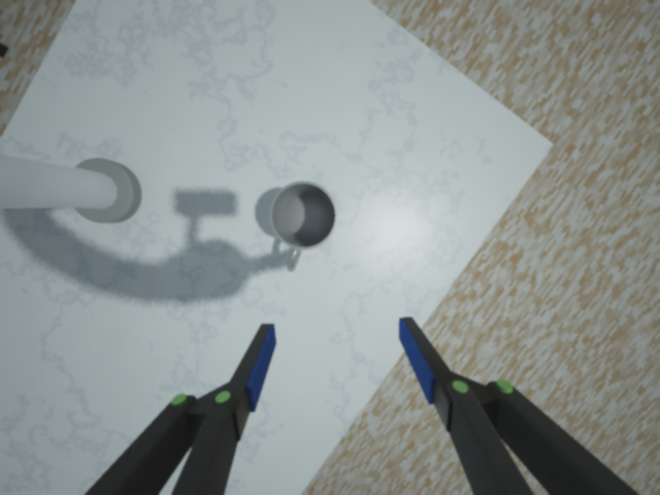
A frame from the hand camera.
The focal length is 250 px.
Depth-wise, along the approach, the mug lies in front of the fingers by twenty-six centimetres.
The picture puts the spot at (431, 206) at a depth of thirty-nine centimetres.
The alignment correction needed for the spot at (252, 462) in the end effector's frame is thirteen centimetres to the left and thirty-seven centimetres down.
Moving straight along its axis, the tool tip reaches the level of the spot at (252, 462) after twenty centimetres.
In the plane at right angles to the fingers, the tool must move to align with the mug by four centimetres to the left and three centimetres up.
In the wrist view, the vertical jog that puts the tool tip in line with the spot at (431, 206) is four centimetres up.
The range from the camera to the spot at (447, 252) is thirty-nine centimetres.
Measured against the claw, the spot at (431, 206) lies right.
